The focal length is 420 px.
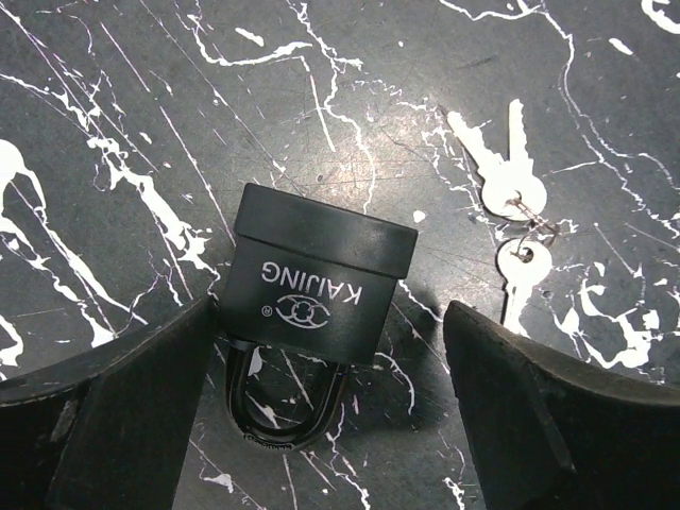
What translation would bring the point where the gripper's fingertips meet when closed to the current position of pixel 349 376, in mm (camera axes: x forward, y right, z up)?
(6, 8, -25)

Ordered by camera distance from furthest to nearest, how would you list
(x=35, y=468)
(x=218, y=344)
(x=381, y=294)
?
(x=218, y=344) → (x=381, y=294) → (x=35, y=468)

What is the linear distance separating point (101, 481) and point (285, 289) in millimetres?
67

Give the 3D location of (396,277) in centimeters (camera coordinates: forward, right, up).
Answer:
(13.1, 2.0, -0.6)

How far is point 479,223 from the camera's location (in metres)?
0.16

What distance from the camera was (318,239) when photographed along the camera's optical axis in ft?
0.42

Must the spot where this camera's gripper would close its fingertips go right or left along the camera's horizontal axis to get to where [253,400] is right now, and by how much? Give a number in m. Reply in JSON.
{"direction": "left", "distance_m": 0.028}

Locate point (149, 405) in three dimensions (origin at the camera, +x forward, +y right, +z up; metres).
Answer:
(0.099, -0.044, -0.035)

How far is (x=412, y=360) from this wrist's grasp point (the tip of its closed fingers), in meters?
0.04

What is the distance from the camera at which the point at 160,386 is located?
0.343 ft

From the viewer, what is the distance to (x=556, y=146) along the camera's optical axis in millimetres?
158

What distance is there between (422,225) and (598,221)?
0.231 ft

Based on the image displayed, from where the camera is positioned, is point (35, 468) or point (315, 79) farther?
point (315, 79)

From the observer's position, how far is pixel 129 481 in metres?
0.09

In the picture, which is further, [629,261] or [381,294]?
[629,261]

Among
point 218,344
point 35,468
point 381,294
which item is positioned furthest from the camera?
point 218,344

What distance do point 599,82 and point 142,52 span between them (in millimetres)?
171

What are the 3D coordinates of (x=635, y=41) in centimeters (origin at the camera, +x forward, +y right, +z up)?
(15.9, 11.7, 8.3)

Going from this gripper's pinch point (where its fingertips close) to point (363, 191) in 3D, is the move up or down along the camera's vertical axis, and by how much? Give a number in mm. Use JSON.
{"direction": "up", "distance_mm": 43}

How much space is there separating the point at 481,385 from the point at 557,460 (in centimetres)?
3.7

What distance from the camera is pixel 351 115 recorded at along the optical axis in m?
0.15

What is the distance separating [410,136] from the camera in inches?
6.07

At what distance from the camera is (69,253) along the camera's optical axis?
14.7 centimetres

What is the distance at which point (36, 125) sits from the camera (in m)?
0.14

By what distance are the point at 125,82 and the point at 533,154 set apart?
152 mm

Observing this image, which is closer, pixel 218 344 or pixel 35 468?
pixel 35 468
